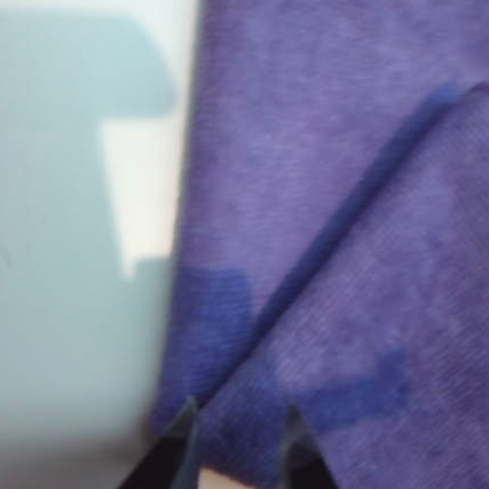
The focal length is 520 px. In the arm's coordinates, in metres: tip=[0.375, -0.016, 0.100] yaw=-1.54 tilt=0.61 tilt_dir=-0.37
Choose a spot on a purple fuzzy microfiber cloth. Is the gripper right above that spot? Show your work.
Purple fuzzy microfiber cloth: pixel (411, 260)
Where the gripper would land: (208, 360)
Offset right in the image ~ 0.056 m
Offset up in the image ~ 0.028 m
Image right, in the arm's axes = (cos(yaw), sin(yaw)) = (cos(-1.54), sin(-1.54)) = (0.031, -1.000)
Image up, in the arm's axes = (-sin(yaw), cos(yaw)) = (1.000, 0.031)
Move = offset right * image right + offset up * image up = 0.056 * (0.031, -1.000) + 0.028 * (1.000, 0.031) = (0.030, -0.055) m
New position = tip + move = (0.375, -0.016) + (0.030, -0.055) = (0.405, -0.071) m
Distance to move = sqrt(0.030**2 + (-0.055)**2) = 0.063 m
Lined up (within 0.02 m)? 0.063 >= 0.02, so no
